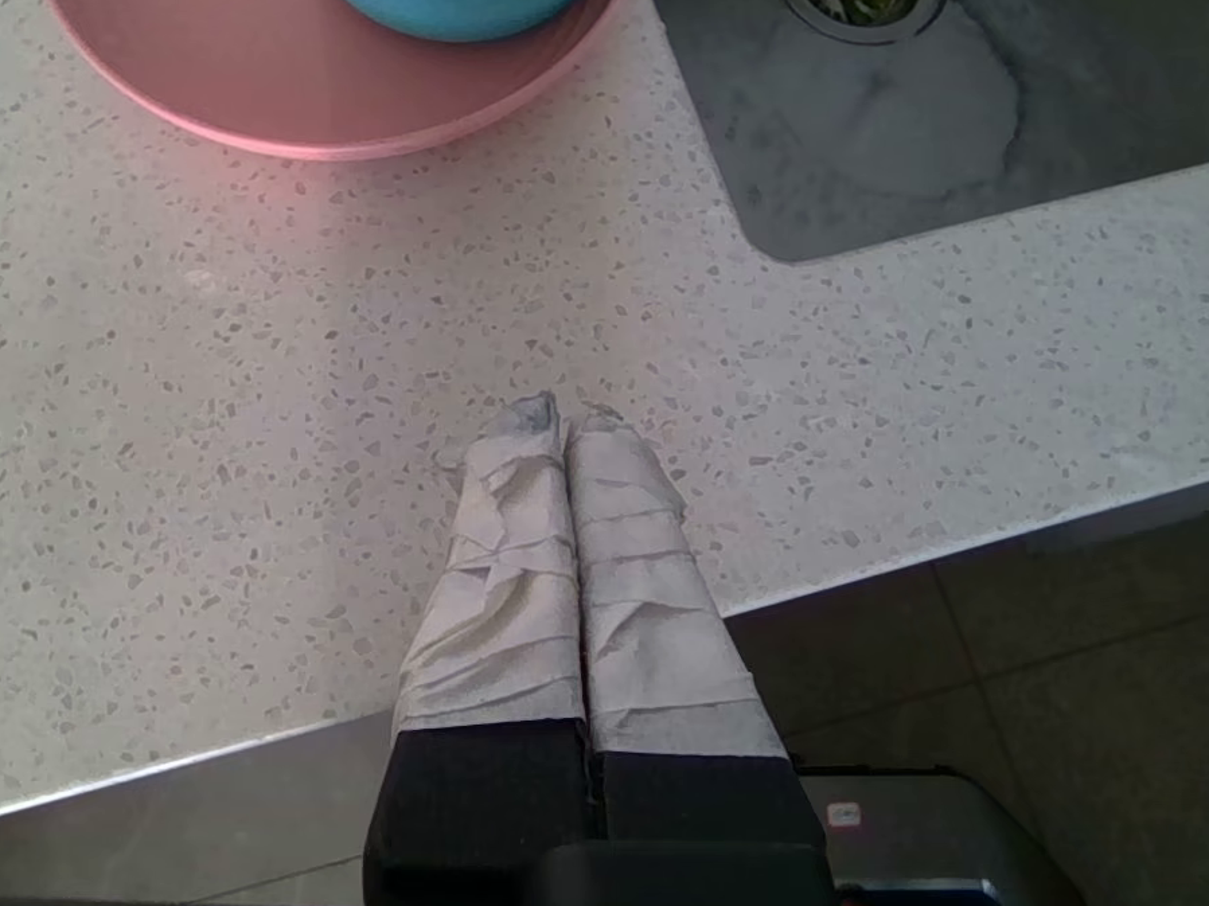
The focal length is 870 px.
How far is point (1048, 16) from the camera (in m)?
0.30
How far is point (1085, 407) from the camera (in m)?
0.27
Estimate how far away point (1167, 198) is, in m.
0.28
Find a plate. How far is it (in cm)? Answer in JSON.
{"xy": [252, 82], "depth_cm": 29.3}
